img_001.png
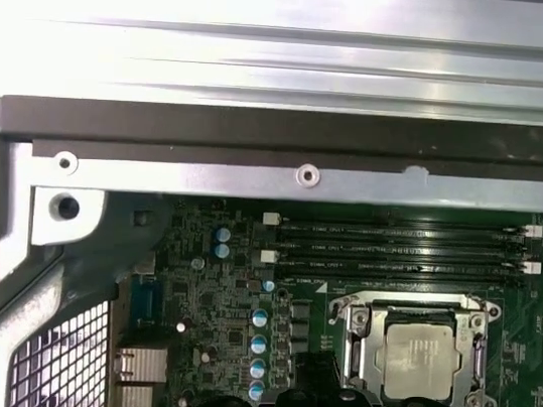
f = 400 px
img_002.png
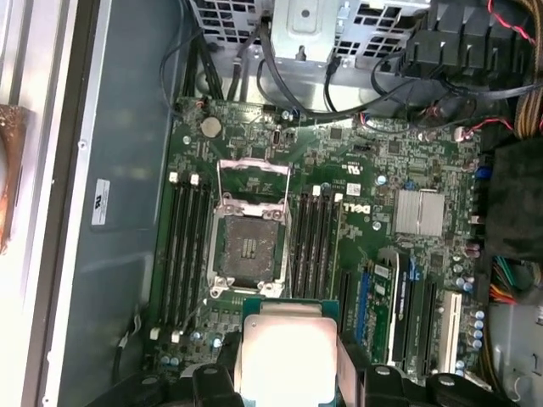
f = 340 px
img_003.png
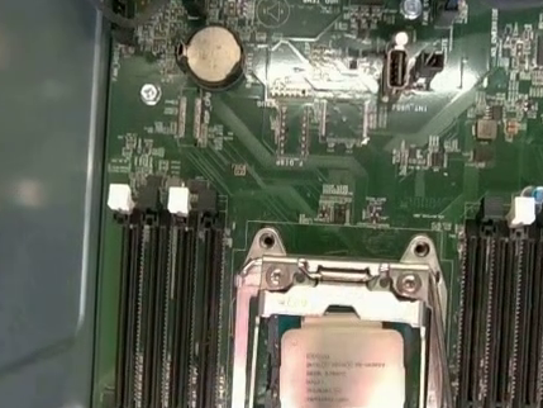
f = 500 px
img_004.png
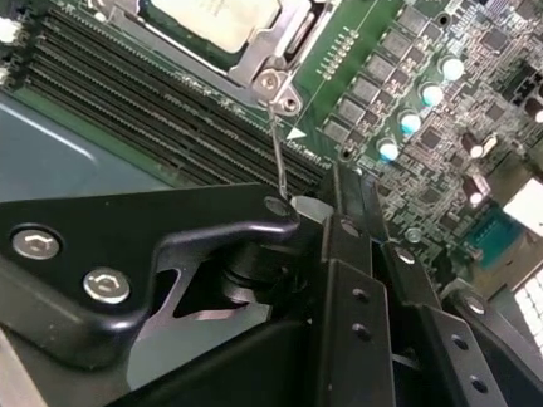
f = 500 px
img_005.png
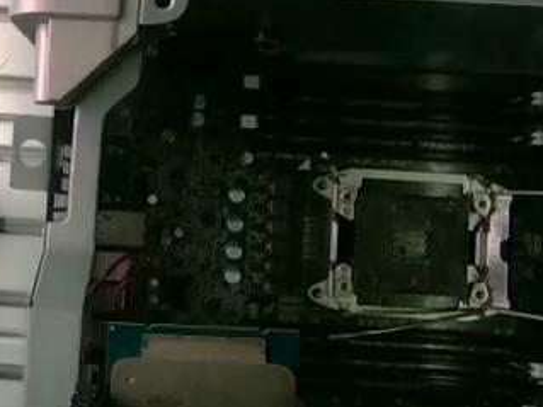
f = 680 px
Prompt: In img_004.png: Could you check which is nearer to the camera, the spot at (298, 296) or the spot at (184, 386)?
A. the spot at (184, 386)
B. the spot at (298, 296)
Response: A.

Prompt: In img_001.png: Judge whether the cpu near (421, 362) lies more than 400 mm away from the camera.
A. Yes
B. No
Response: B.

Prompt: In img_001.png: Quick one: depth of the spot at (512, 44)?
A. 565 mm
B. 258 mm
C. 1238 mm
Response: B.

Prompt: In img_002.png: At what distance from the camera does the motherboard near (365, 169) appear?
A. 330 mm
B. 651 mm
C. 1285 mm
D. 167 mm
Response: A.

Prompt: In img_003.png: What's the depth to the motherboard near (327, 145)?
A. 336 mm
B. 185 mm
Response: B.

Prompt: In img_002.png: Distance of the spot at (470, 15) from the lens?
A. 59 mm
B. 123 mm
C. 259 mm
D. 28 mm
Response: C.

